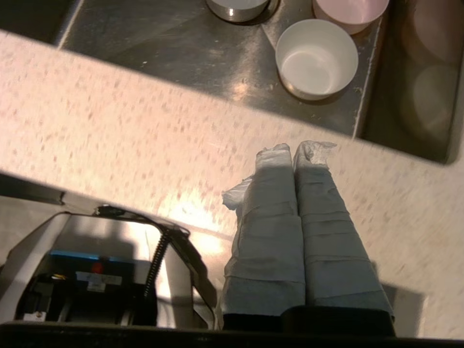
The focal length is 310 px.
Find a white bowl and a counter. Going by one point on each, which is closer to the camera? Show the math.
White bowl: pixel (316, 58), depth ≈ 49.8 cm
Counter: pixel (95, 121), depth ≈ 22.5 cm
Compare the depths: 22.5 < 49.8
Closer: counter
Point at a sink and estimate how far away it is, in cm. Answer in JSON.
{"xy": [182, 53], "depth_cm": 49.4}
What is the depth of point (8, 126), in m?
0.219
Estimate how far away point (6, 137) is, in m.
0.218
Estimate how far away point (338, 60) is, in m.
0.488
